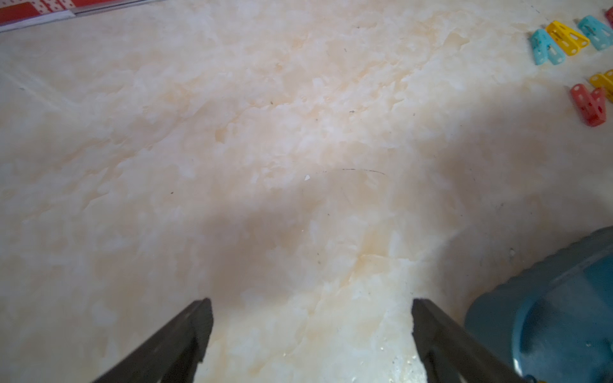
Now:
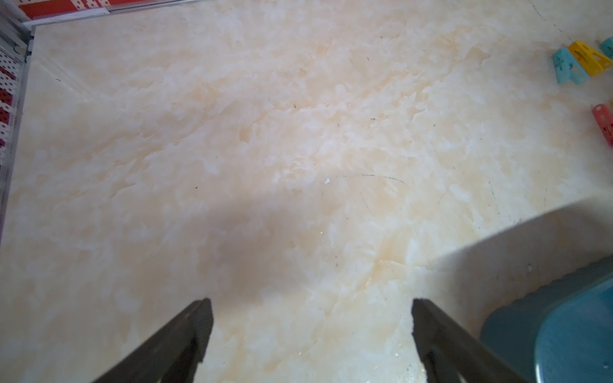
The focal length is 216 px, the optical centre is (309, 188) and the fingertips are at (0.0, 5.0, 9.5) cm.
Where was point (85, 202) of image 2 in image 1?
[55, 215]
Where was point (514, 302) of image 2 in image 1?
[497, 288]
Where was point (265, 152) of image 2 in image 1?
[242, 152]
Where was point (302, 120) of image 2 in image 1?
[279, 117]
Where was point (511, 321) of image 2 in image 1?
[493, 307]
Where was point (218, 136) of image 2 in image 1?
[193, 138]
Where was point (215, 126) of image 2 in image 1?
[190, 128]
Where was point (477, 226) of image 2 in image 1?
[459, 214]
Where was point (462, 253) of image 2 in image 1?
[445, 242]
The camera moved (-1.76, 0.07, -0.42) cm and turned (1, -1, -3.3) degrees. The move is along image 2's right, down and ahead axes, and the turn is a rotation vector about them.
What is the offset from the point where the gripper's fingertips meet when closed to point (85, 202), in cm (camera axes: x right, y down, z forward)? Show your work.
Match in image 1: (55, 215)
Lens distortion: small
Without the rotation = (55, 215) rotated by (-1, 1, 3.3) degrees = (62, 204)
Shift in x = 62 − 85 = -23 px
Pixels from centre = 62 − 309 = -247 px
Depth = (focal length × move right − pixels from centre × move ahead) / shift = (216 × (-1.76) − (-247) × (-0.42)) / (-23) = (-380.16 − 103.74) / (-23) = -483.9 / (-23) = 21.0 cm
Right of the camera = (x − centre x) × depth / focal length = (85 − 309) × 21.0 / 216 = -21.8 cm
Down from the camera = (y − centre y) × depth / focal length = (202 − 188) × 21.0 / 216 = 1.4 cm
Offset = (right, down, depth) − fingertips = (-21.8, 1.4, 21.0) − (0.0, 5.0, 9.5) = (-21.8, -3.6, 11.5) cm
Is that point where the fingertips would close? no
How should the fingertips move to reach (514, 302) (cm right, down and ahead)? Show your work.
Match in image 1: (497, 288)
Lens distortion: small
Without the rotation = (497, 288) rotated by (-1, 1, 3.3) degrees = (499, 305)
Shift in x = 499 − 514 = -15 px
Pixels from centre = 499 − 309 = 190 px
Depth = (focal length × move right − pixels from centre × move ahead) / shift = (216 × (-1.76) − 190 × (-0.42)) / (-15) = (-380.16 − (-79.8)) / (-15) = -300.36 / (-15) = 20.0 cm
Right of the camera ≈ 19.0 cm
Down from the camera ≈ 10.0 cm
Offset = (right, down, depth) − fingertips = (19.0, 10.0, 20.0) − (0.0, 5.0, 9.5) = (19.0, 5.0, 10.5) cm
Is that point where the fingertips would close? no
